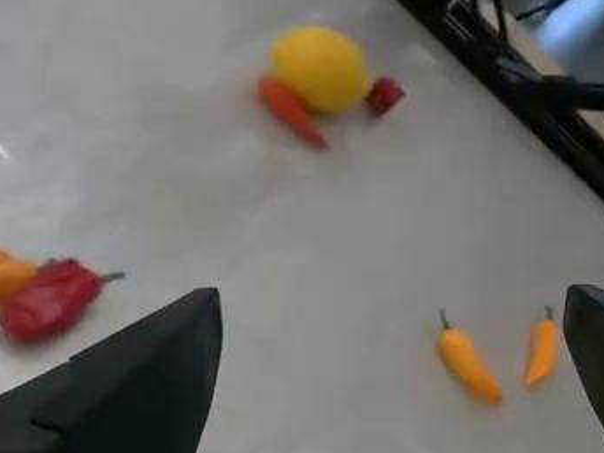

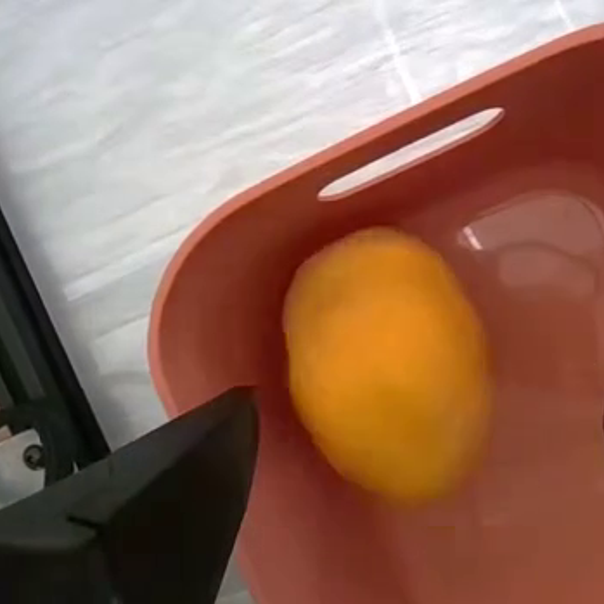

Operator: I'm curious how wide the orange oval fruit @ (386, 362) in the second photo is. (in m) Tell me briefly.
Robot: 0.057m
